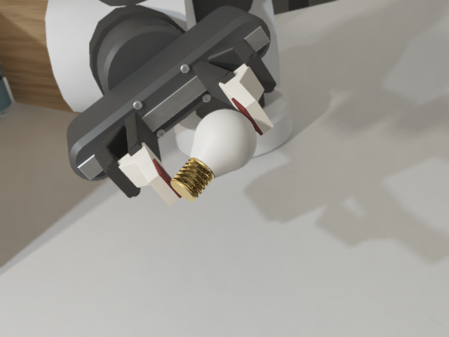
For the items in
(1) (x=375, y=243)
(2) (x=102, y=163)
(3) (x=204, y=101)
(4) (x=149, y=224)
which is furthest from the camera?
(4) (x=149, y=224)

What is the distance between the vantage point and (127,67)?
33.6 cm

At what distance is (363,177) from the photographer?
18.94 inches

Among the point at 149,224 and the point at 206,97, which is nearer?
the point at 206,97

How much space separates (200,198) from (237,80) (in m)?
0.249

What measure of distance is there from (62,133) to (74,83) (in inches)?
10.70

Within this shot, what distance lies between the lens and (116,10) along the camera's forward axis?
15.47 inches

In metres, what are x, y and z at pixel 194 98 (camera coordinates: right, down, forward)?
(-0.017, -0.040, 0.301)

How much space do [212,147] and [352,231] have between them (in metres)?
0.231

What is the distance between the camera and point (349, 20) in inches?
36.27

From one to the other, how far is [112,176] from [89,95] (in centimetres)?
18.1

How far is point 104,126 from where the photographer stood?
0.980ft

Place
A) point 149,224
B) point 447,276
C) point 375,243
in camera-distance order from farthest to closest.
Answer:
point 149,224
point 375,243
point 447,276

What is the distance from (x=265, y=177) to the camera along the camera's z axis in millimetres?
506

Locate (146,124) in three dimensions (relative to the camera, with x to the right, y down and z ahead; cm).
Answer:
(-4.5, -2.5, 29.7)

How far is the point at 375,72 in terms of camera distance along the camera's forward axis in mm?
696

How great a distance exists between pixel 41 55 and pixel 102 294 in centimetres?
42.3

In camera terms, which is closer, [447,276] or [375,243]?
[447,276]

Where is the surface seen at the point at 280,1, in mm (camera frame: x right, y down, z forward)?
(466, -1391, 4350)

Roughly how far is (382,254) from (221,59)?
19.8cm

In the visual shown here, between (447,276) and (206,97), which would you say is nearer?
(206,97)

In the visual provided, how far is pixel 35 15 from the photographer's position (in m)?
0.667

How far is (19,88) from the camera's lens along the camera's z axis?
77.0cm
